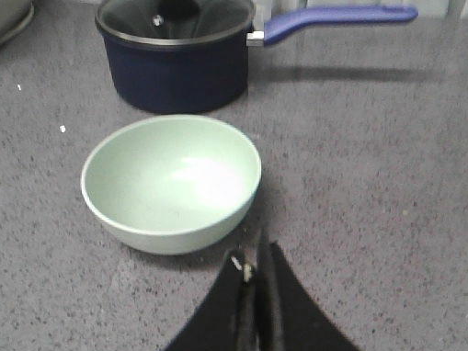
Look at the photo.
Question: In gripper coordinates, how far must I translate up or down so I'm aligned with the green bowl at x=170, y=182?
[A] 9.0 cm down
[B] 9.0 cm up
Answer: A

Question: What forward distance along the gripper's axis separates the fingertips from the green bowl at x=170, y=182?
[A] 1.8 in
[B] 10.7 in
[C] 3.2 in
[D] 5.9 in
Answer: B

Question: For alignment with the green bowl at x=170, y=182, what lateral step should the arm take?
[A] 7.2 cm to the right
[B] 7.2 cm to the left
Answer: B

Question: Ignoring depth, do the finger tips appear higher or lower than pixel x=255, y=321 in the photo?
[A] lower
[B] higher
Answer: B

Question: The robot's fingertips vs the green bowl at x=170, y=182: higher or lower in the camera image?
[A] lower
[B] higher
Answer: A

